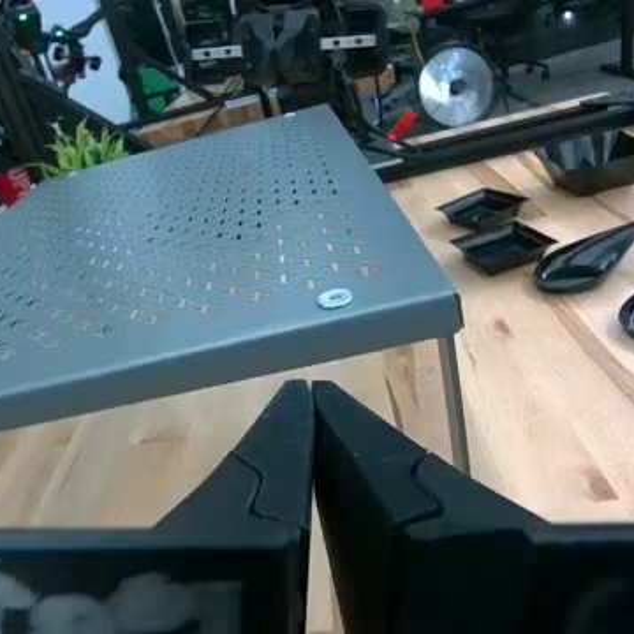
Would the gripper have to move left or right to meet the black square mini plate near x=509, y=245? Right.
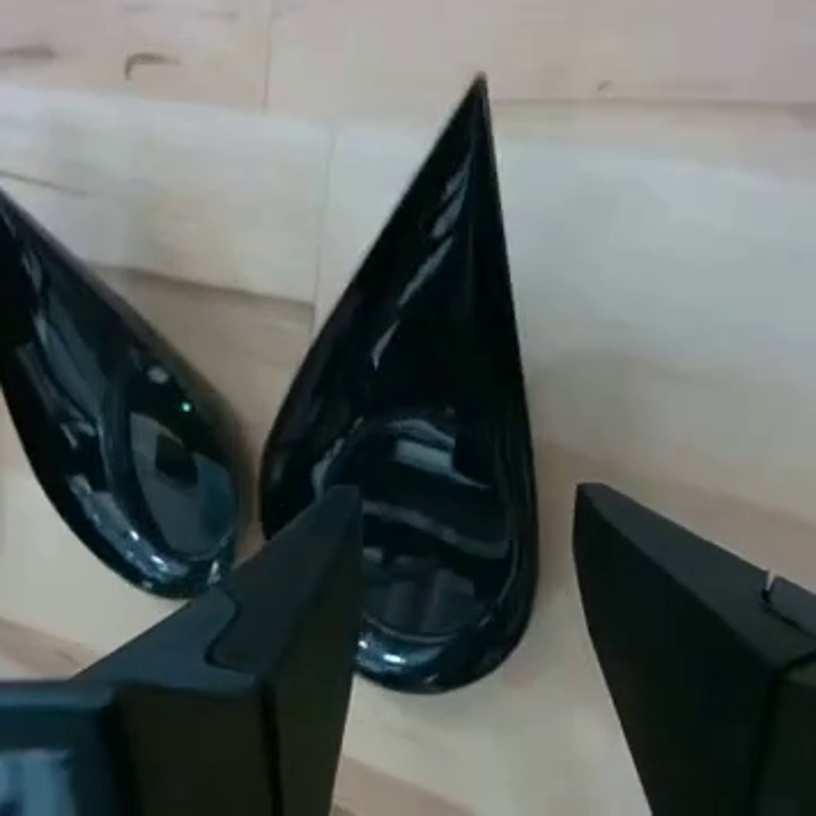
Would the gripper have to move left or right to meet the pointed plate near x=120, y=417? Left.
